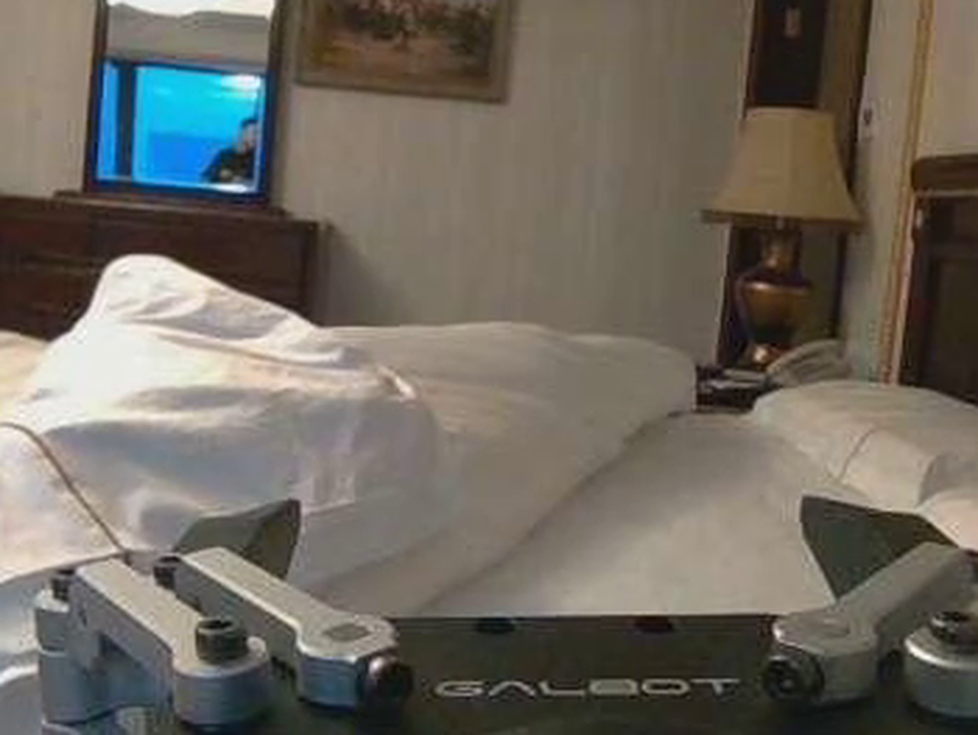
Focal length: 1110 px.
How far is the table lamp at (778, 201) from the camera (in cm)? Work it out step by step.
True size: about 54.9 cm
Opposite edges: (756, 111), (804, 307)
Apparent size = sqrt((804 - 756)^2 + (307 - 111)^2) = 202 px
Distance from the camera = focal length * true size / apparent size = 1110 * 54.9 / 202 = 301.7 cm
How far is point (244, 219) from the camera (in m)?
3.726
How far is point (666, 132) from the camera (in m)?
4.312
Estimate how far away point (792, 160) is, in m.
2.910
